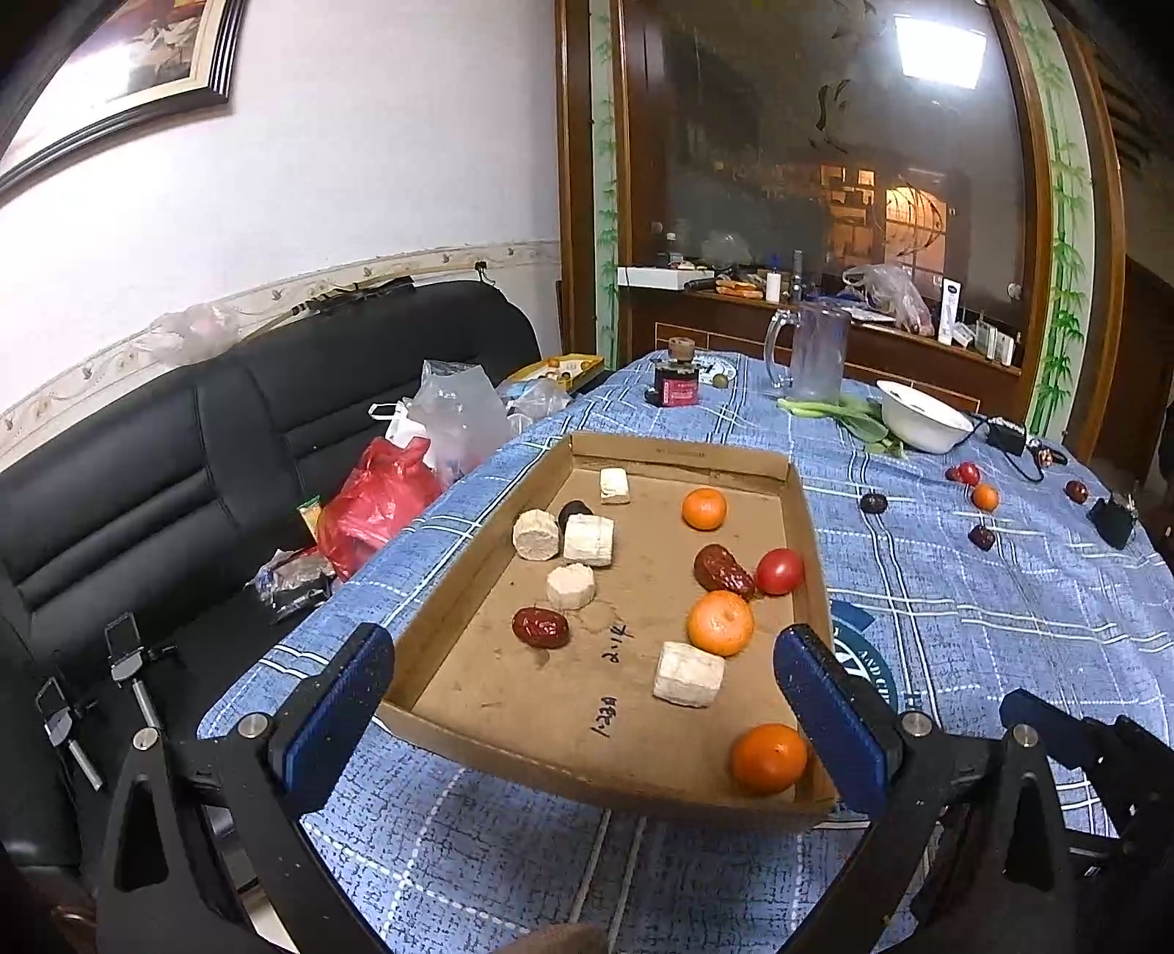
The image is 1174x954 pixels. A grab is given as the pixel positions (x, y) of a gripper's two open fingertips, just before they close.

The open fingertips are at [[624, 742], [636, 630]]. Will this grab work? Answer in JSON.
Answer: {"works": false, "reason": "slips"}

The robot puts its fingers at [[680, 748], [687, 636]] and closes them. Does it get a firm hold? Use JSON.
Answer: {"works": true}

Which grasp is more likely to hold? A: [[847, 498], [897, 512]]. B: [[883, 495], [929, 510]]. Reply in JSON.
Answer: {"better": "A", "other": "misses"}

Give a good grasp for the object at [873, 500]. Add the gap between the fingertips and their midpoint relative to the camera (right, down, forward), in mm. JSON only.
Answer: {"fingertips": [[845, 501], [899, 511]], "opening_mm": 58, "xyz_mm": [263, 11, 352]}

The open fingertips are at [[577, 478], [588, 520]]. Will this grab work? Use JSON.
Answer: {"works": false, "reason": "misses"}

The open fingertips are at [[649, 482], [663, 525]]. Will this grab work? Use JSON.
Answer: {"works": false, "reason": "misses"}

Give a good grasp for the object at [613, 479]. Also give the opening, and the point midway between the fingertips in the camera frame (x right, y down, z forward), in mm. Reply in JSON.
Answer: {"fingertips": [[578, 498], [643, 490]], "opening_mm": 55, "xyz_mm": [22, 0, 367]}

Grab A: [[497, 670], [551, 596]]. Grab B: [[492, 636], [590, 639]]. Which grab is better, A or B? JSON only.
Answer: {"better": "B", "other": "blocked"}

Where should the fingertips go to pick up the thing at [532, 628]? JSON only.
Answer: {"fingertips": [[492, 626], [593, 644]]}

